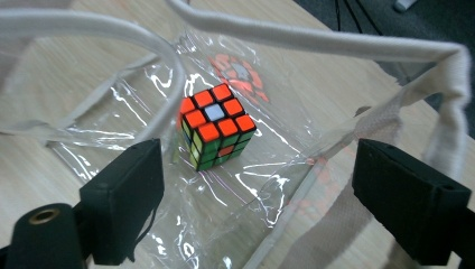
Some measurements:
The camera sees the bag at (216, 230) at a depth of 9.7 in.
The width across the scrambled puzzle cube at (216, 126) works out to 2.6 in.
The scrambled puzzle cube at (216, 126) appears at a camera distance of 8.9 in.
